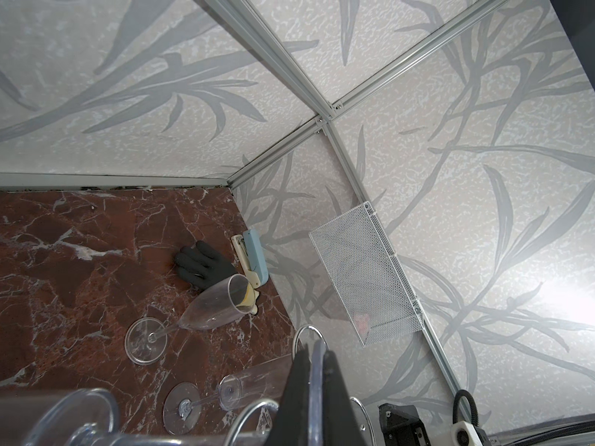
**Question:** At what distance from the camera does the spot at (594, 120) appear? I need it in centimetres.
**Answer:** 53.4 centimetres

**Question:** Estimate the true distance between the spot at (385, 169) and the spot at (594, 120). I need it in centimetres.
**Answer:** 48.3 centimetres

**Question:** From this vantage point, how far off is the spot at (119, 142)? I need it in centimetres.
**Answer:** 46.0 centimetres

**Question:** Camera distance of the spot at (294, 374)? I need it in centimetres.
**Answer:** 7.9 centimetres

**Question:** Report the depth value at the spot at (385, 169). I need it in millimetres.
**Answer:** 720 millimetres

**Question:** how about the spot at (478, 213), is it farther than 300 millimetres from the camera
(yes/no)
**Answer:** Yes

